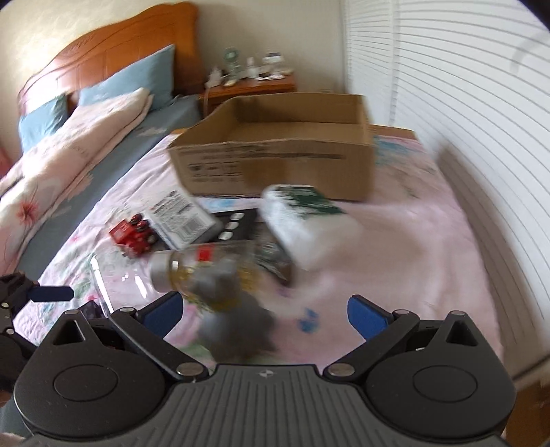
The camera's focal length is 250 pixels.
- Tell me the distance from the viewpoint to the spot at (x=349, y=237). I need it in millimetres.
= 214
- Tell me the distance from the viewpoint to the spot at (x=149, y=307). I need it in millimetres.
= 100
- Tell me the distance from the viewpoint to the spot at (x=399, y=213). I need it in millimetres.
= 268
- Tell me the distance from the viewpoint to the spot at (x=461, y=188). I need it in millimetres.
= 406
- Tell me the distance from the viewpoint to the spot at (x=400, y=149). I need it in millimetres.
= 376
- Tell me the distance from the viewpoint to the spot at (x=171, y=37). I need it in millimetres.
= 1023
